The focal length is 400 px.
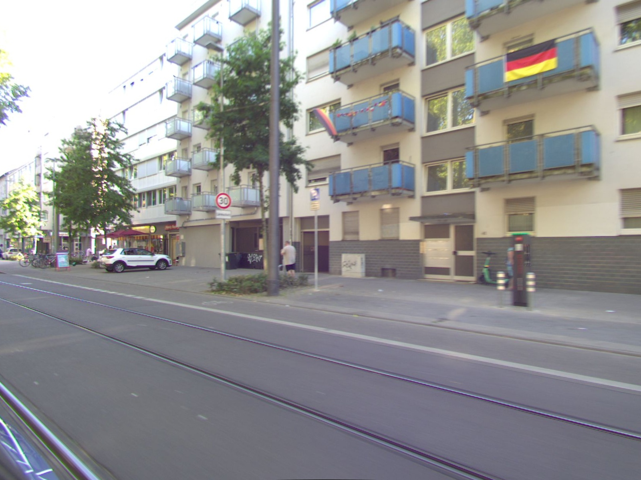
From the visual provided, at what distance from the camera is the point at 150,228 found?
36072 millimetres

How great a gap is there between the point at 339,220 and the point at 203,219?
12.2 meters

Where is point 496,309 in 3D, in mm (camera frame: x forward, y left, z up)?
(9499, -4209, -1627)

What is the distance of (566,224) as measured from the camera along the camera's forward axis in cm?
1273

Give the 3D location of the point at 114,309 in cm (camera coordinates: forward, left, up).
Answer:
(1025, 521, -171)

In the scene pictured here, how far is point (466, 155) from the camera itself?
49.9 feet

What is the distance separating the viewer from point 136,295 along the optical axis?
13312 mm

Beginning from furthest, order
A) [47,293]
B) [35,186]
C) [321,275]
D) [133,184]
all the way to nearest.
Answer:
[35,186] > [133,184] > [321,275] > [47,293]

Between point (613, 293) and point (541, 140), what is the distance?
4.87 meters

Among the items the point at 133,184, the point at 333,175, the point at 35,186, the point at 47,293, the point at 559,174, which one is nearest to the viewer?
the point at 559,174

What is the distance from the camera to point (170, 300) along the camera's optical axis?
12.2 m

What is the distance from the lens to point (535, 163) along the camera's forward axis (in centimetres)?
1217

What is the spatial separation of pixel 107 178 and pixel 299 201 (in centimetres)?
1606

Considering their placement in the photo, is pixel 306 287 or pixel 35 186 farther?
pixel 35 186

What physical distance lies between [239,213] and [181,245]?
7627 mm

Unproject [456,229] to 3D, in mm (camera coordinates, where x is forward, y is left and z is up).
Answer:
(15551, -5340, 413)

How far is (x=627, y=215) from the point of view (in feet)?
38.4

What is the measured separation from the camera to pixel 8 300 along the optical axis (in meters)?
12.0

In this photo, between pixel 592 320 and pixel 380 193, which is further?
pixel 380 193

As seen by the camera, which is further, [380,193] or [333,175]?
[333,175]

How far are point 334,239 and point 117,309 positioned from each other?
439 inches

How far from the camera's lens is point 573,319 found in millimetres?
8172

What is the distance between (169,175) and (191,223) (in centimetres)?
370
